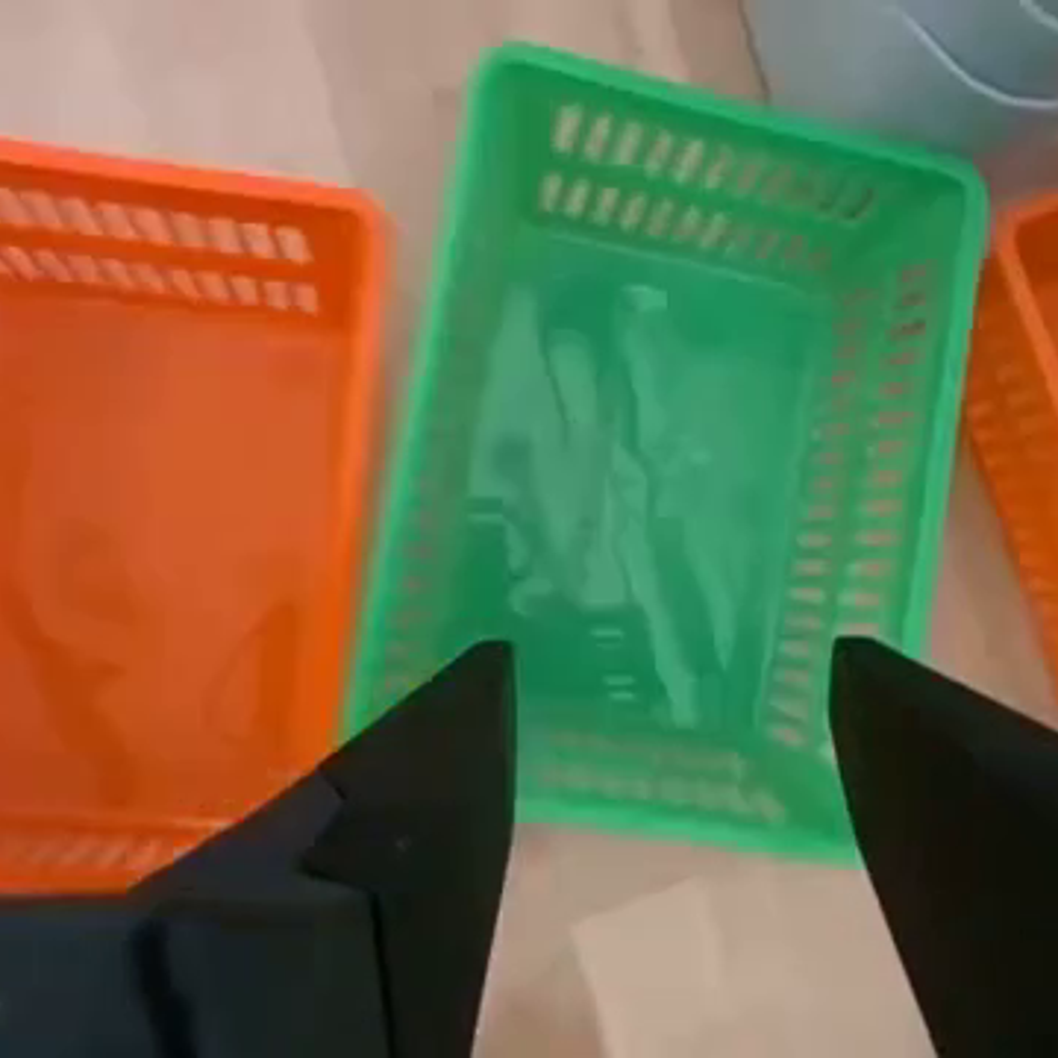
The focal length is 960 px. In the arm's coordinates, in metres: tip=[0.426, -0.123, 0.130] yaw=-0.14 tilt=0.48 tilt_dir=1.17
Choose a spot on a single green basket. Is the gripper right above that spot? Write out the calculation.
Single green basket: pixel (671, 442)
Going straight down, the gripper lands at: (566, 657)
Error right in the image ≈ 0.027 m
Error up in the image ≈ 0.055 m
Image right, in the arm's axes = (cos(yaw), sin(yaw)) = (cos(-0.14), sin(-0.14)) = (0.990, -0.140)
Image up, in the arm's axes = (-sin(yaw), cos(yaw)) = (0.140, 0.990)
Move = error right * image right + error up * image up = 0.027 * (0.990, -0.140) + 0.055 * (0.140, 0.990) = (0.034, 0.051) m
Target = tip + move = (0.426, -0.123) + (0.034, 0.051) = (0.460, -0.072) m
Length of the move = sqrt(0.034^2 + 0.051^2) = 0.061 m
Lined up (within 0.02 m)? 0.061 >= 0.02, so no
